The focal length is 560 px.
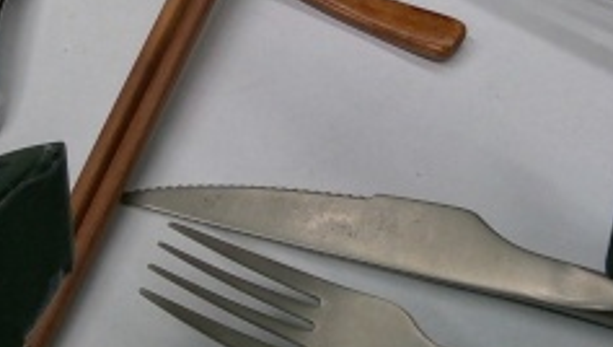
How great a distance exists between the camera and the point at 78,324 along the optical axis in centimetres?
14.0

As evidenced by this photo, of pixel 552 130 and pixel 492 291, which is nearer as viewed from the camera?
pixel 492 291

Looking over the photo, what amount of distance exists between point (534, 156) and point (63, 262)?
0.12 meters

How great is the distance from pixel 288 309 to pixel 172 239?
3.7 cm

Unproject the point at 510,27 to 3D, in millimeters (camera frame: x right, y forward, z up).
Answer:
(66, 181, 47)

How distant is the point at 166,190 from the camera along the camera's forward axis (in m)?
0.16

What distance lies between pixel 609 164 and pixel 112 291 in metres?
0.13

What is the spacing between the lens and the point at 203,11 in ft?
0.59

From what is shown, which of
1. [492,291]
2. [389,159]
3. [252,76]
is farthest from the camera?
[252,76]

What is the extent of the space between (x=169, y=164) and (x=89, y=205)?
26 mm

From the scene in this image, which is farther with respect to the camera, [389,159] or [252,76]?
[252,76]

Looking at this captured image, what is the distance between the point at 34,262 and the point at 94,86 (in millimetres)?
123

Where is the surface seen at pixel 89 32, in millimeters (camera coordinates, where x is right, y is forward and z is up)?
(-79, 197, 51)

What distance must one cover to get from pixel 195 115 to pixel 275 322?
0.228 ft

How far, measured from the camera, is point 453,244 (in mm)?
142

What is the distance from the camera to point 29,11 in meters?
0.21

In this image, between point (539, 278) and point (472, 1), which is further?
point (472, 1)

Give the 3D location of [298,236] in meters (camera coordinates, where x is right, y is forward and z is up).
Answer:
(-0.002, 0.147, -0.016)

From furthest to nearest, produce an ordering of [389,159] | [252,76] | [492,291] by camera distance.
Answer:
1. [252,76]
2. [389,159]
3. [492,291]

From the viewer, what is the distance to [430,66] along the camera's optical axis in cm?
17.5

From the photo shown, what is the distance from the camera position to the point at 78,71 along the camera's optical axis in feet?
0.61

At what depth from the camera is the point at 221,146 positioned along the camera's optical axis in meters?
0.17

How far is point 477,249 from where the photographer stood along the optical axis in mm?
140
